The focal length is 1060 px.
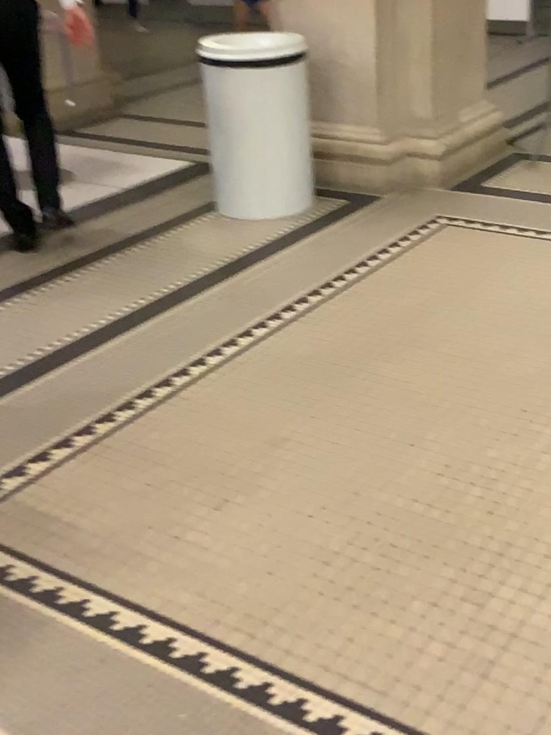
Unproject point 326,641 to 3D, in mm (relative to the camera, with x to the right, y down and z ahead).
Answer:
(101, 535, 2118)

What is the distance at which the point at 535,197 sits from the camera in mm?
4559

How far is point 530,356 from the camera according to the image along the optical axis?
3186 mm

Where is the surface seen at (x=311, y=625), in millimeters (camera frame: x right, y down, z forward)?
(73, 517, 2161)

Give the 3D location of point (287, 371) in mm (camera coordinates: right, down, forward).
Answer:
(34, 12, 3184)

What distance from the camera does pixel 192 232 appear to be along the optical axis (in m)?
4.42

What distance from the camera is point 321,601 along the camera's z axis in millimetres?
2228

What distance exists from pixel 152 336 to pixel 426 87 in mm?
2116

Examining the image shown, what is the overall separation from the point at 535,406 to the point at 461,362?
0.34 metres

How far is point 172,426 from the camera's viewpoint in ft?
9.59

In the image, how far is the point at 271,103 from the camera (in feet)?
14.4

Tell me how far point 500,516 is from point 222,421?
84 cm

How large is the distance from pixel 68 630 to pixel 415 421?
3.64ft

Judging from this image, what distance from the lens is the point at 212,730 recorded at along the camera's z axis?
1.93m

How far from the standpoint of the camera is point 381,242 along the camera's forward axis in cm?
417

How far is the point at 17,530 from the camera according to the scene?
2531 mm
